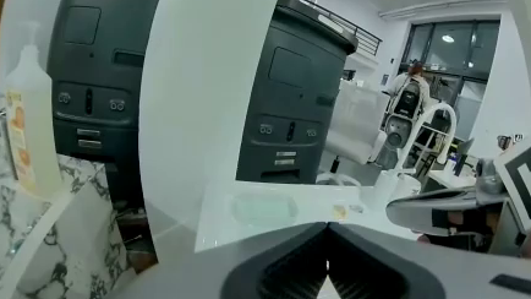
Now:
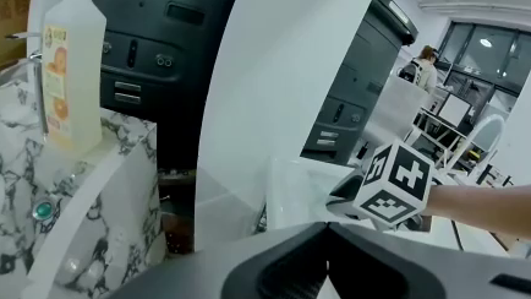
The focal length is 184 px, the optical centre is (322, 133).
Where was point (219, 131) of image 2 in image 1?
[155, 165]
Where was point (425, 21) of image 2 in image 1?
[386, 29]
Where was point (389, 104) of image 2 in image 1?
[353, 114]
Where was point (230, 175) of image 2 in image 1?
[175, 206]
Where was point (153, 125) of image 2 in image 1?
[101, 166]
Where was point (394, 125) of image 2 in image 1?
[360, 134]
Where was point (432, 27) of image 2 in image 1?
[394, 33]
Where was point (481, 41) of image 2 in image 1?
[443, 37]
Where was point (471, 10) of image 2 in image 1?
[429, 10]
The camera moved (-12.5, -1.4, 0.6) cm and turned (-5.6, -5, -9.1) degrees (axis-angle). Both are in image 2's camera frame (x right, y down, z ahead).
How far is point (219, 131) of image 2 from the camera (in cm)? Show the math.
Match in image 1: (155, 165)
Lens distortion: too large to triangulate
Depth ≈ 33.2 cm
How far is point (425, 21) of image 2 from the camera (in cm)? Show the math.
Match in image 1: (386, 29)
Lens distortion: too large to triangulate
Depth ≈ 566.1 cm
